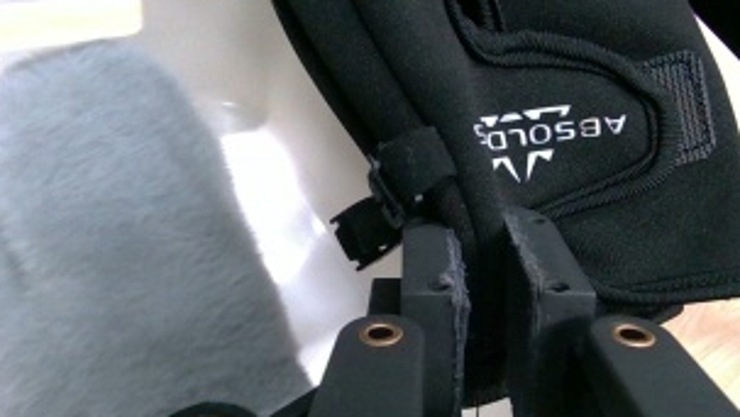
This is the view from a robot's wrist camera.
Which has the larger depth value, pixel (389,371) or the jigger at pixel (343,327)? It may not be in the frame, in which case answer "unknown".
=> unknown
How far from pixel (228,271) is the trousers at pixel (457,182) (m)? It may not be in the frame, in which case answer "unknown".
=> unknown
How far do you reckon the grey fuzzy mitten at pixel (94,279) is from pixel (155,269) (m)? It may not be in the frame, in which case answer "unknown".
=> 0.02 m
